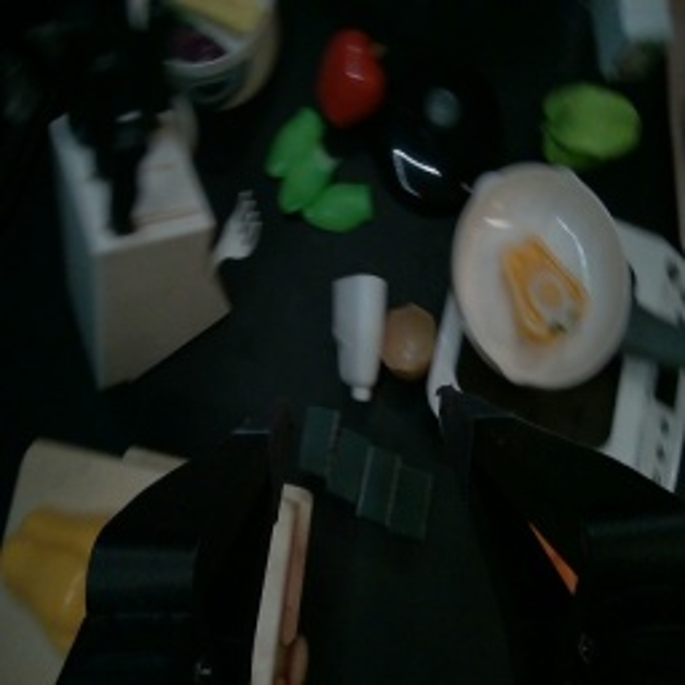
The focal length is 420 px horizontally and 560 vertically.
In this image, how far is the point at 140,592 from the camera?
0.07 metres

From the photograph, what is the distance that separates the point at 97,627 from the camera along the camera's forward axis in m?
0.07

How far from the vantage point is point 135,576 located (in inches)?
2.77

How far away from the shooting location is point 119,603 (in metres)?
0.07

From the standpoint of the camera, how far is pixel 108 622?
0.07 metres

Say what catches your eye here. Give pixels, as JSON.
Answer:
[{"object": "white block", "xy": [156, 295]}]
